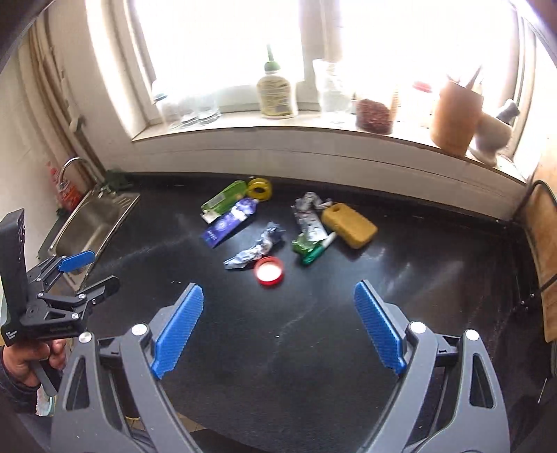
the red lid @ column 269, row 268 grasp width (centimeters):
5
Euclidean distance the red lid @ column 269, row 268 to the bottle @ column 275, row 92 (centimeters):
34
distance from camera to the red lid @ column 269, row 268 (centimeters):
38
